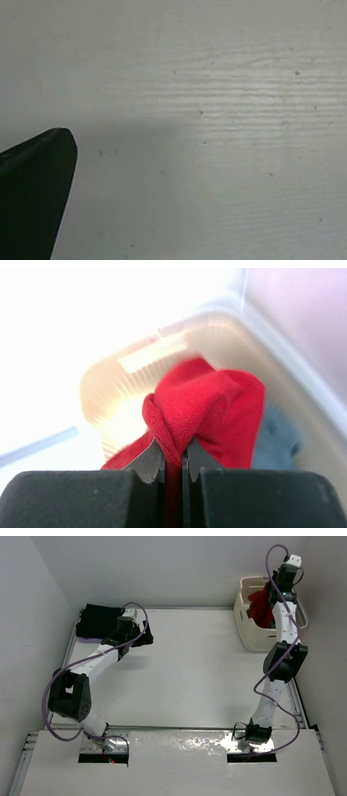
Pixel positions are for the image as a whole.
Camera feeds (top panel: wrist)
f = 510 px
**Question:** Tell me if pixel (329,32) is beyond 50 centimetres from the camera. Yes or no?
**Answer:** no

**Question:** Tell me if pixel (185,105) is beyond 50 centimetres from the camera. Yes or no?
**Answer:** no

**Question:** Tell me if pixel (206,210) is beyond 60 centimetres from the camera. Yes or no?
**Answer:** no

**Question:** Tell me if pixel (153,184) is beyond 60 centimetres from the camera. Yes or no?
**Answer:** no

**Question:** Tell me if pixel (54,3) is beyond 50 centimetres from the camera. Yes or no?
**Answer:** no

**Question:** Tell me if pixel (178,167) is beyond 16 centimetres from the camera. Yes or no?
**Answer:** yes

